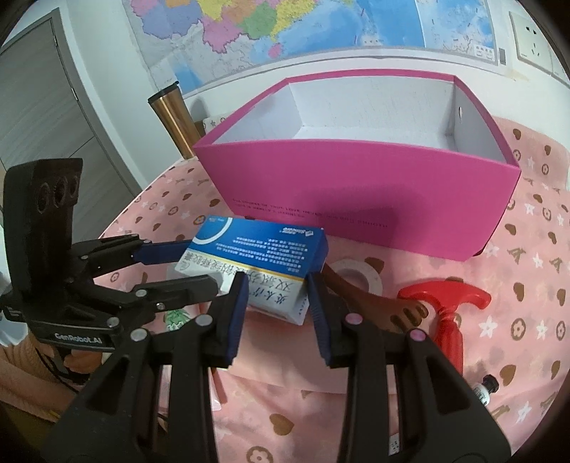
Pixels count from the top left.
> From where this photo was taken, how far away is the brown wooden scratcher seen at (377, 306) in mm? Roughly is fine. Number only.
128
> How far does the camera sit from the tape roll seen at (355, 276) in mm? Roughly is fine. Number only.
171
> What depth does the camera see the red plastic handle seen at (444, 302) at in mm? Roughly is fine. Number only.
120
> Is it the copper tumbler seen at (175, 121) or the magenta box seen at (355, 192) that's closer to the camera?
magenta box
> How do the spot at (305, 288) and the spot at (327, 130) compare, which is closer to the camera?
spot at (305, 288)
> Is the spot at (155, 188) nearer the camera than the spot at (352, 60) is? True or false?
False.
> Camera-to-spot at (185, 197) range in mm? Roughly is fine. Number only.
363
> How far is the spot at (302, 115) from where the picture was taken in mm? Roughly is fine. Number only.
375
